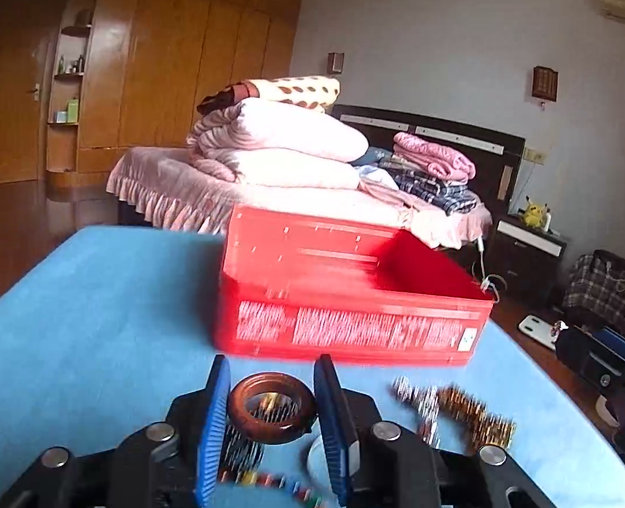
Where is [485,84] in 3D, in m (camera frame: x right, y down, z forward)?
(1.376, -1.318, 2.314)

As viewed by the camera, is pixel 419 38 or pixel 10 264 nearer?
pixel 10 264

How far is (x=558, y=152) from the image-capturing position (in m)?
1.999

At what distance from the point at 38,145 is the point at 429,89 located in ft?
12.369

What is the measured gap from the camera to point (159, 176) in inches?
61.66

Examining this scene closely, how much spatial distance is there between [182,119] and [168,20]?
107.4cm

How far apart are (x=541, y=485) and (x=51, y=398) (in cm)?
34.4

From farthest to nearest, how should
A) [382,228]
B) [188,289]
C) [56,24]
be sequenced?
[56,24] > [382,228] > [188,289]

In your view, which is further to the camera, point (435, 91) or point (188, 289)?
point (435, 91)

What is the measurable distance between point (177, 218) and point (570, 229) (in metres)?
2.439

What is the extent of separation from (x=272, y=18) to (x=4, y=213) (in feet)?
11.100

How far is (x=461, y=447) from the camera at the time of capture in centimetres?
21.0

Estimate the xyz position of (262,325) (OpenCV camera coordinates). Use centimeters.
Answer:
(-3.7, 5.4, 26.3)

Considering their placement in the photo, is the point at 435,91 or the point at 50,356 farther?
the point at 435,91

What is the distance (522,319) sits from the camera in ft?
5.762

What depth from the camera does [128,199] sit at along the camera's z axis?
186.5 centimetres

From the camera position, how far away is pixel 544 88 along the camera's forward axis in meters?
1.949

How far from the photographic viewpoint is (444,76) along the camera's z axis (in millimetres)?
2548

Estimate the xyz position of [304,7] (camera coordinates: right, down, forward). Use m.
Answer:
(-0.004, -2.960, 3.528)

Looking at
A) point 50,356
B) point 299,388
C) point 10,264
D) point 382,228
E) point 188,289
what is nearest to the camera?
point 299,388

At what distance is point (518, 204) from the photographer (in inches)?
89.60

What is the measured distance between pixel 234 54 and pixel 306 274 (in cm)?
371.1

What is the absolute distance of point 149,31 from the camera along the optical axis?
2.665m
